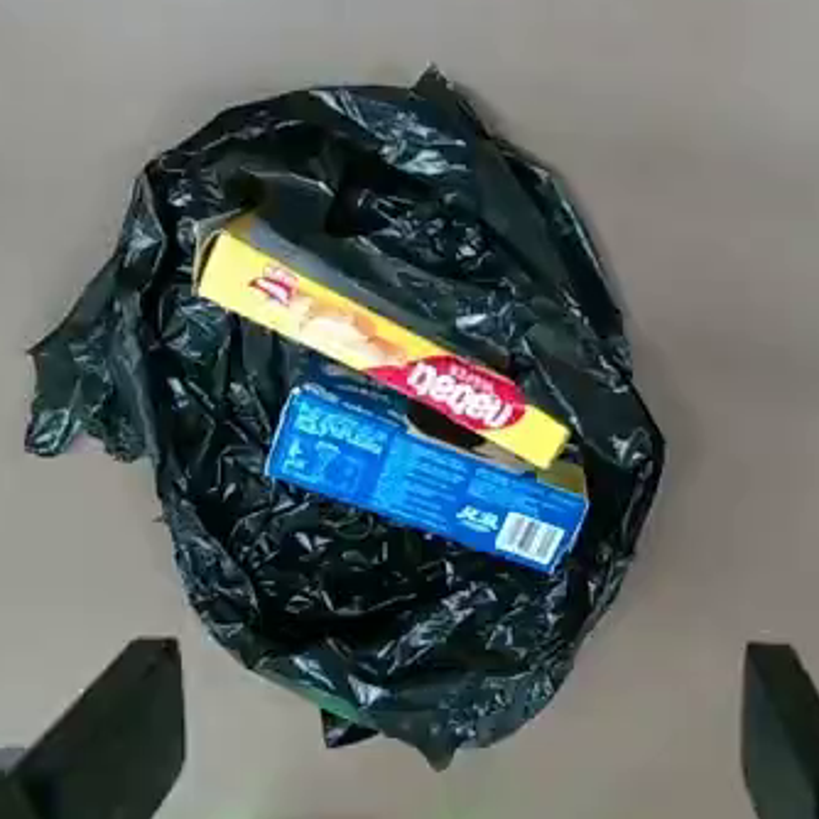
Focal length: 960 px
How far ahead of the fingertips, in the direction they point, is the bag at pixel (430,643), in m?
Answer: Around 0.394 meters.
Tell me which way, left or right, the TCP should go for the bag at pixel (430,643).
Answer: Left.
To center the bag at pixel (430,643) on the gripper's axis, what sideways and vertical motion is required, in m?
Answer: 0.052 meters to the left, then 0.177 meters down.
